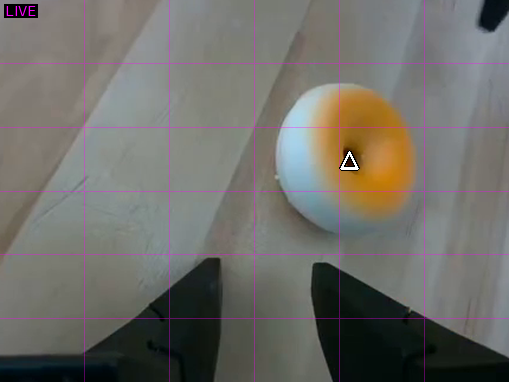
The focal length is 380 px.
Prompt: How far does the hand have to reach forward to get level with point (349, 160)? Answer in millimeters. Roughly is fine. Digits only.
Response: 22

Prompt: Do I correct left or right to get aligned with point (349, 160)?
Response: right

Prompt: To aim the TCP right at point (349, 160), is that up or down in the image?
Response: up

